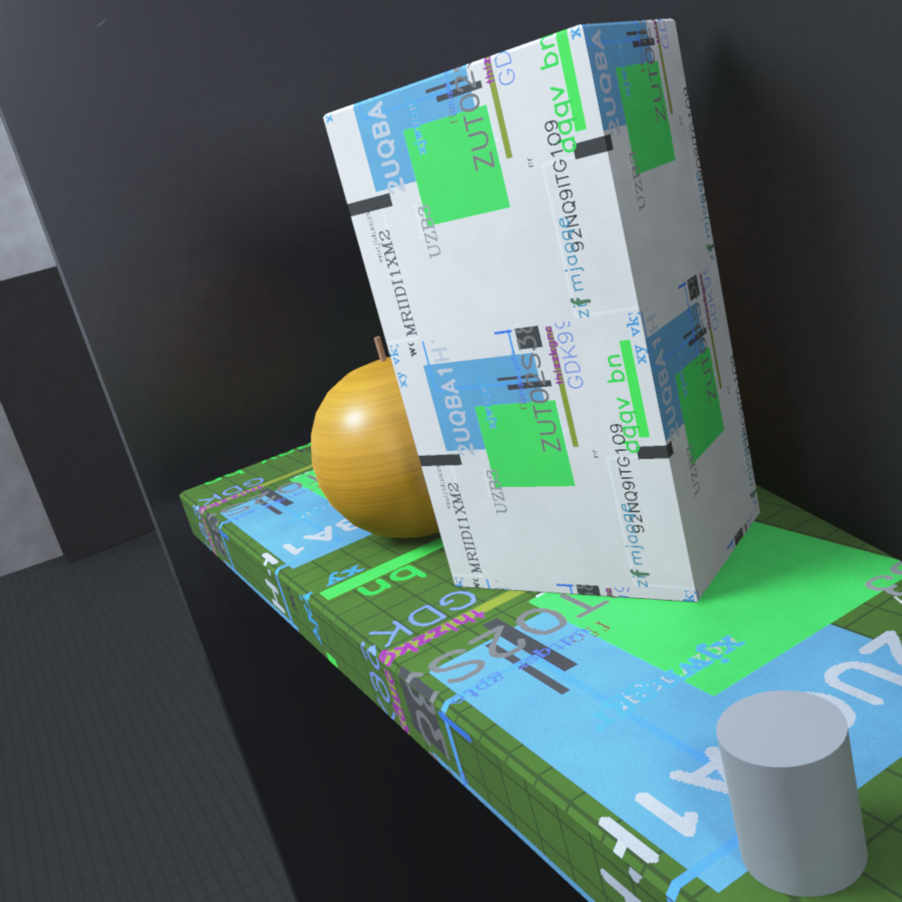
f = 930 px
Report the depth value at the box seen at 556,313.
(A) 687 millimeters (B) 432 millimeters (C) 1094 millimeters (D) 271 millimeters
D
Distance of the cap seen at 793,792 from the lens?
(A) 80 millimeters (B) 164 millimeters
B
Pixel 610,720 nearer to the lens than pixel 1,725?
(A) No (B) Yes
B
Looking at this photo, would you say pixel 683,556 is nearer to the camera than pixel 316,666?
(A) No (B) Yes
B
